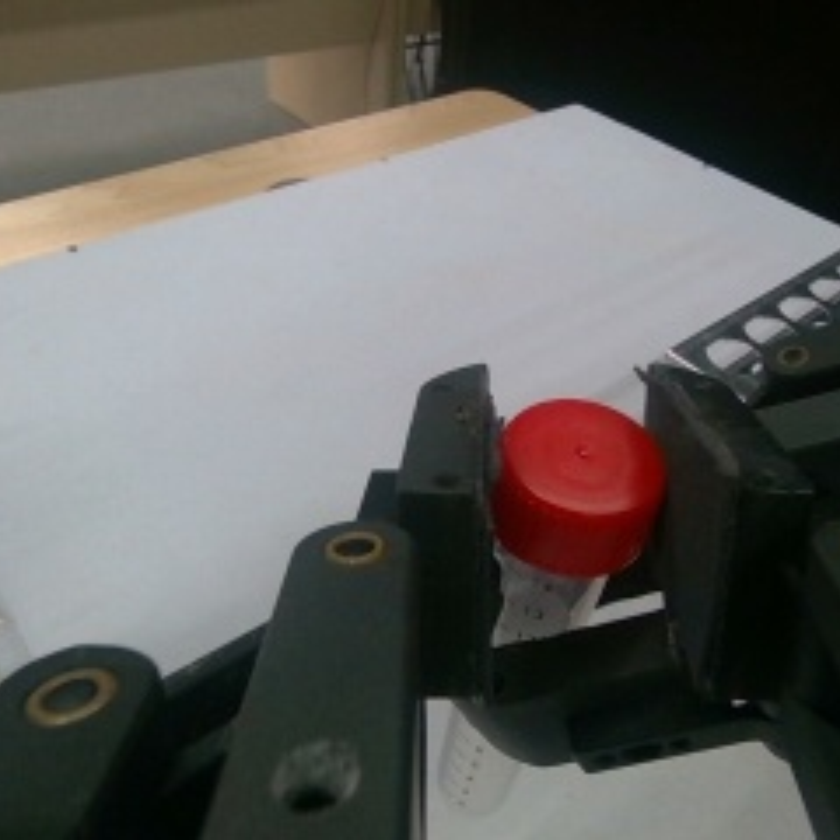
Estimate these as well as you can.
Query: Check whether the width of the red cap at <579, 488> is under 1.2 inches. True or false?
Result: true
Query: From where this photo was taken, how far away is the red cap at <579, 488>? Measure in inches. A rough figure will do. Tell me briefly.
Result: About 4 inches from the camera.
